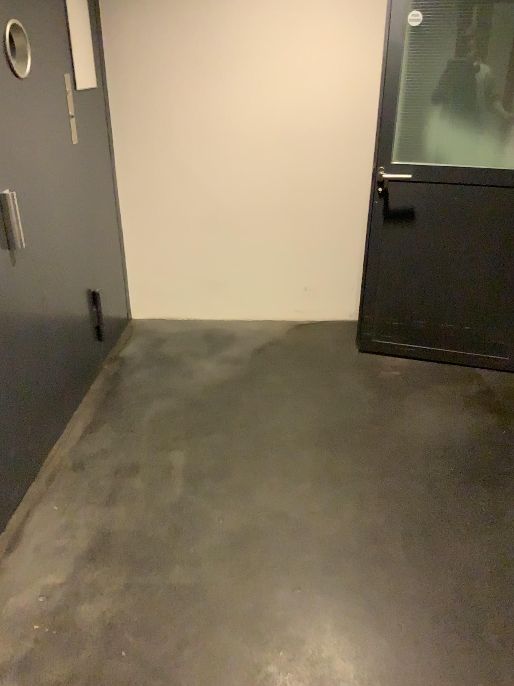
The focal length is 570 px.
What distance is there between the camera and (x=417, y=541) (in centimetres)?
197

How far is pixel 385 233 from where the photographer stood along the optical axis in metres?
2.97

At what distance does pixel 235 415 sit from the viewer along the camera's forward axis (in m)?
2.71

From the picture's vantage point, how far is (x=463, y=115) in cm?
263

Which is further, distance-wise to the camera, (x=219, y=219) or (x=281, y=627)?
(x=219, y=219)

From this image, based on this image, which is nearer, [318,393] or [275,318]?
[318,393]

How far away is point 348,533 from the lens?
6.61 ft

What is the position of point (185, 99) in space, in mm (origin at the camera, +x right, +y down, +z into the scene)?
(-393, -1304, 3156)

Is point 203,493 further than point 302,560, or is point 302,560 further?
point 203,493

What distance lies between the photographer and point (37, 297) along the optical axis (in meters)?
2.26

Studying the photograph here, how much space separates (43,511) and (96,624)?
56cm

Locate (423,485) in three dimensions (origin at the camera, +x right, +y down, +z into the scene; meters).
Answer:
(0.65, 0.58, 2.24)

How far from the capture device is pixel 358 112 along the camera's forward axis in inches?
124

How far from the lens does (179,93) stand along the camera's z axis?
314 cm

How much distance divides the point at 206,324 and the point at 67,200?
1.34m

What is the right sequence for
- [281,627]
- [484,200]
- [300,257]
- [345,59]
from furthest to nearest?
[300,257]
[345,59]
[484,200]
[281,627]

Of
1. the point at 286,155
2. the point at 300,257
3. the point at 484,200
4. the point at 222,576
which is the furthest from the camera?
the point at 300,257

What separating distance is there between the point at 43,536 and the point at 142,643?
587 millimetres

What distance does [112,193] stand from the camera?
3.34 metres

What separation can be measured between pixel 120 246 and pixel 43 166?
122 centimetres

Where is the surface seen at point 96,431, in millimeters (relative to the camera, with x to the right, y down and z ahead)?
(-724, 435, 2596)

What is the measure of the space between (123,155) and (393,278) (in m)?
1.68

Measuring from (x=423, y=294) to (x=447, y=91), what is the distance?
995mm
